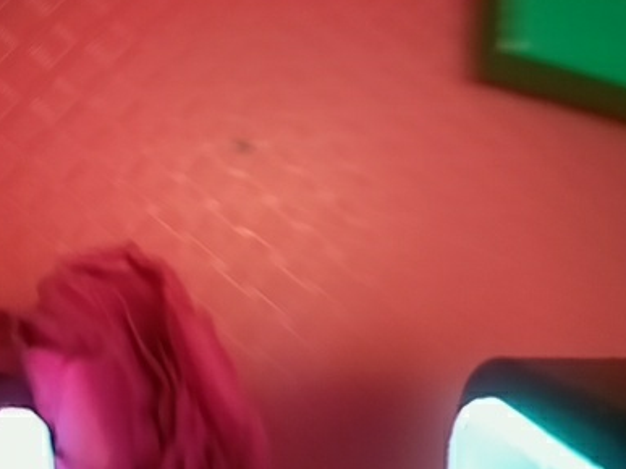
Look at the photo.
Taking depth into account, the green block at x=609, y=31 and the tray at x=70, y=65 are 13.3 cm apart.
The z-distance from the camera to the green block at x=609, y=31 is 13.8 cm.
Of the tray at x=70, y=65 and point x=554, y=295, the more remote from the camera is point x=554, y=295.
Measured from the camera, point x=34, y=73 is 11.4 cm away.
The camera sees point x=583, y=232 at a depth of 14.5 cm.
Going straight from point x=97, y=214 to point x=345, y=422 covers 7.3 cm.
